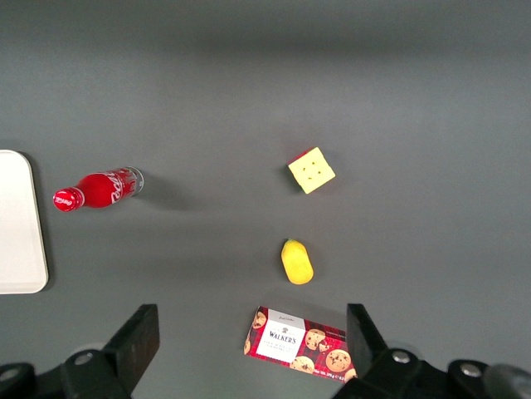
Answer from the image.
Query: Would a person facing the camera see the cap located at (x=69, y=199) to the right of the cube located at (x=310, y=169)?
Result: Yes
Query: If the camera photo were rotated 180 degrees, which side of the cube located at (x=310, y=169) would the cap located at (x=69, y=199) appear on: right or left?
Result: Right
